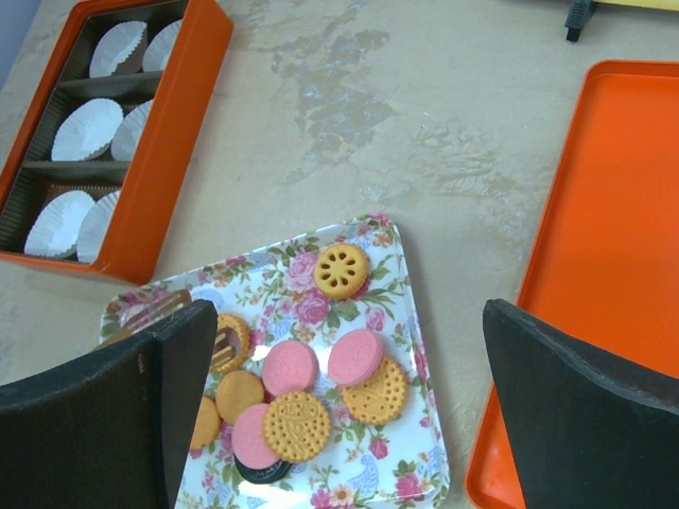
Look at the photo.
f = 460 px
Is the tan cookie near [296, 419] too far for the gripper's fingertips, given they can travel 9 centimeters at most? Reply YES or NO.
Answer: YES
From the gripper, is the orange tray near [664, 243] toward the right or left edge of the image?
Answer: right
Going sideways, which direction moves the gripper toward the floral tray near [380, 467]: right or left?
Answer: right
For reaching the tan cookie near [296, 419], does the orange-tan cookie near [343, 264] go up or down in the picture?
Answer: down
